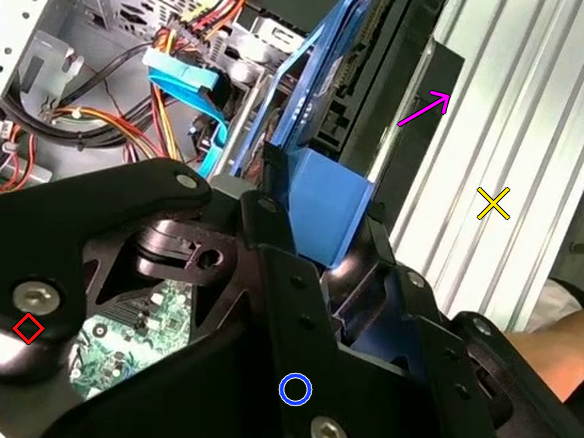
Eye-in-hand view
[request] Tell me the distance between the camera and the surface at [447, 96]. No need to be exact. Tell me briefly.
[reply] 29 cm or so.
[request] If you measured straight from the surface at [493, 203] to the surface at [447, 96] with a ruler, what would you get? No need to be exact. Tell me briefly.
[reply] About 25 cm, straight-line.
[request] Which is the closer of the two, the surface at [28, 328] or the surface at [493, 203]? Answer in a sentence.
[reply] It looks like the surface at [28, 328] is nearer.
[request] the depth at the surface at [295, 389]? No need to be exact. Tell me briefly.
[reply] Looks like 7 cm.
